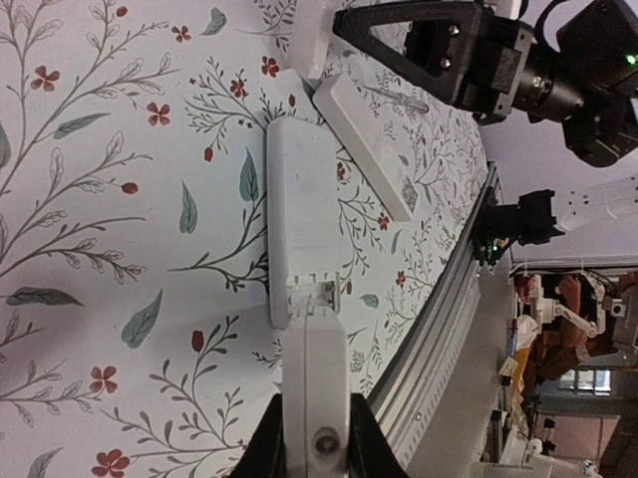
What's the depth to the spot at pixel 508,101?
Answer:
170 millimetres
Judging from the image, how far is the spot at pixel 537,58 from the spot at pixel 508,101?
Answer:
57 millimetres
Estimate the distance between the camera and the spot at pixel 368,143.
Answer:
258 millimetres
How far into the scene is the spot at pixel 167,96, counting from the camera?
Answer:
158 millimetres
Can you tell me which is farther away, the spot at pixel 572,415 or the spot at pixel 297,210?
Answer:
the spot at pixel 572,415
